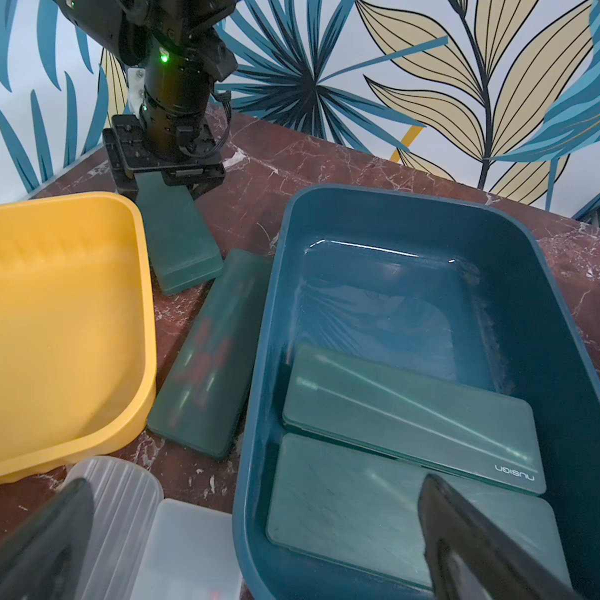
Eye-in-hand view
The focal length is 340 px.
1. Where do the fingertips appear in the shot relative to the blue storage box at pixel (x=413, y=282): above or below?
below
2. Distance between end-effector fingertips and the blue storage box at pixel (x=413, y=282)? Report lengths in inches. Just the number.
13.8
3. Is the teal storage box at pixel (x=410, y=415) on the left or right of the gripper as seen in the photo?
right
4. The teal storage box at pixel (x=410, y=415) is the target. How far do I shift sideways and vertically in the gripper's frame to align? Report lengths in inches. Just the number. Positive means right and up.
5.0, -4.5
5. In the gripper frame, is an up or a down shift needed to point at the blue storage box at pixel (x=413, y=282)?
down
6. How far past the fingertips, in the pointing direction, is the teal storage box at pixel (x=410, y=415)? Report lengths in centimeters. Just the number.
14.0
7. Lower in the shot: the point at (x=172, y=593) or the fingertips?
the point at (x=172, y=593)
